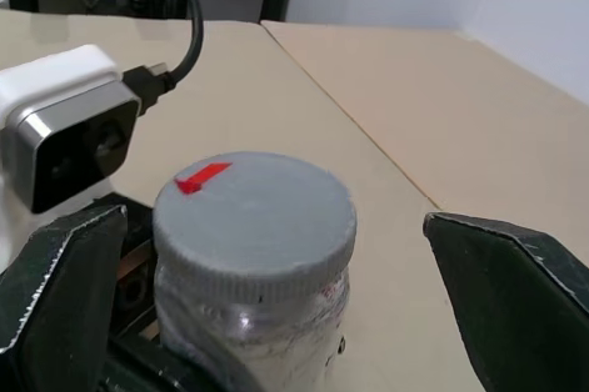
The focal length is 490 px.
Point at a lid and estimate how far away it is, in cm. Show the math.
Position in the image: (254, 219)
Edge pixels: (154, 227), (355, 227)
Size in the image = 355 − 154 = 201 px
Actual size ≈ 4.6 cm
Distance from the camera = focal length × actual size ÷ size in the image = 490 × 4.6 ÷ 201 = 11.2 cm
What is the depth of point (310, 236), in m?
0.111
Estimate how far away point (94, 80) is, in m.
0.158
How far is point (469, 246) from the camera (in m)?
0.086
